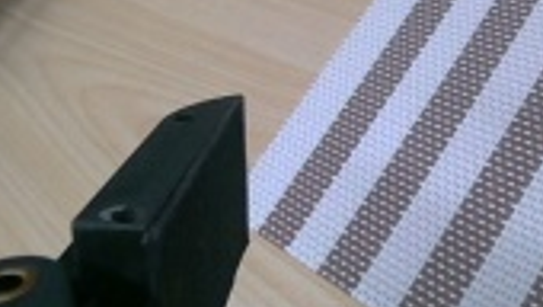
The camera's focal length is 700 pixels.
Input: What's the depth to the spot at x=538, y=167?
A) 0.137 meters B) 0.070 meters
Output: A
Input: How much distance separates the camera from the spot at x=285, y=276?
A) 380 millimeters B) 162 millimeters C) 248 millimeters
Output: B
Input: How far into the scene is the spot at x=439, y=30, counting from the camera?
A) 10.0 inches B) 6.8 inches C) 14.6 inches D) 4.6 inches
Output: B
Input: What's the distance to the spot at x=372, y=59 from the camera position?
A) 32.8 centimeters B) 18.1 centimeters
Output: B
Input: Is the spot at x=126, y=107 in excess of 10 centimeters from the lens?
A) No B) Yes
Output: B
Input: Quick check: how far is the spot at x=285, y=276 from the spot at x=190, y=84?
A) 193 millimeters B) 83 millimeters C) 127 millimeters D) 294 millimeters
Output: B
